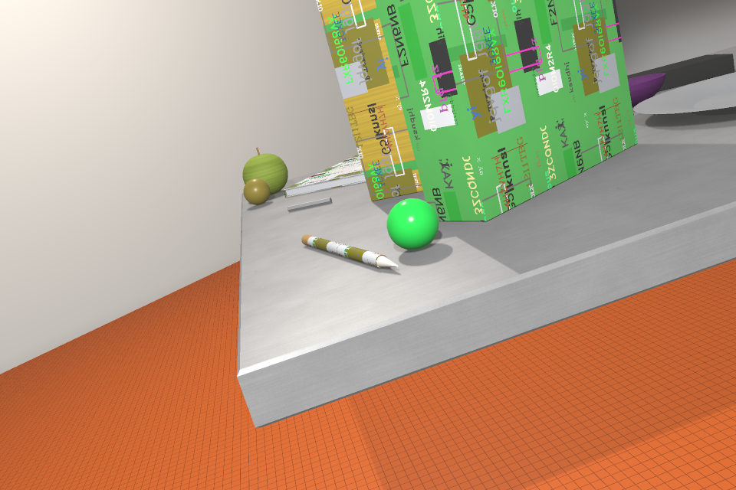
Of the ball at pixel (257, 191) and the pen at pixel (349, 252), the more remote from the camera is the ball.
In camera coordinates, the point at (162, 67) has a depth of 138.1 inches.
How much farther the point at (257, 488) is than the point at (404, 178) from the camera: 33.7 inches.
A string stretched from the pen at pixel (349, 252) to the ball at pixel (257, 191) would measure 15.4 inches.
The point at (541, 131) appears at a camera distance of 16.4 inches.
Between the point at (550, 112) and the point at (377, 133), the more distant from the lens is the point at (377, 133).
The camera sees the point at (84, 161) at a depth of 125.1 inches.
